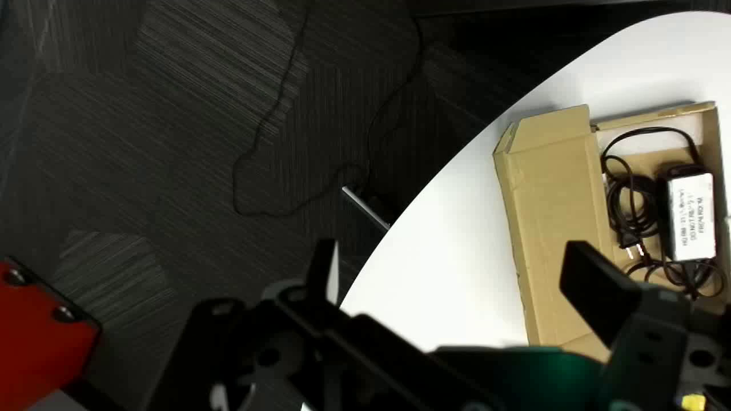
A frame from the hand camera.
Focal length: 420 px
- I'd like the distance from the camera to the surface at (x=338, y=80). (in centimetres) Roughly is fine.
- 142 centimetres
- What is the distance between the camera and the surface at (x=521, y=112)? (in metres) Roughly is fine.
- 0.55 metres
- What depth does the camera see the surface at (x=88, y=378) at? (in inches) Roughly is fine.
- 80 inches
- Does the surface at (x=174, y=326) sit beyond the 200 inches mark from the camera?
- No
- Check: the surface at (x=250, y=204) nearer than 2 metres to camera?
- Yes
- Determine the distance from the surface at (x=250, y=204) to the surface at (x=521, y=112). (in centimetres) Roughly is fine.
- 123 centimetres
